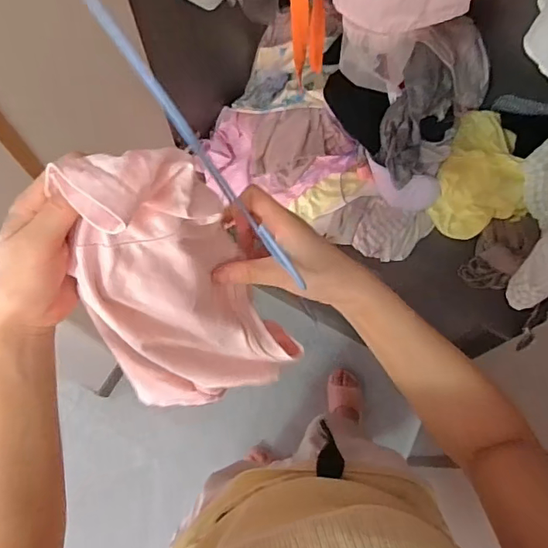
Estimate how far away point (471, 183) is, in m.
0.996
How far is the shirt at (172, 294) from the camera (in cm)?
41.2
